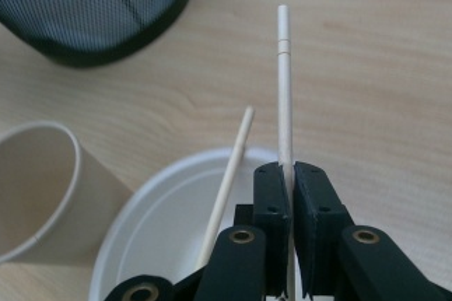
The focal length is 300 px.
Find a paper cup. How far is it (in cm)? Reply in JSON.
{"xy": [46, 198], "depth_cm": 18.9}
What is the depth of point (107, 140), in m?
0.255
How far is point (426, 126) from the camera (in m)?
0.194
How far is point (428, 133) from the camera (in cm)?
19.2
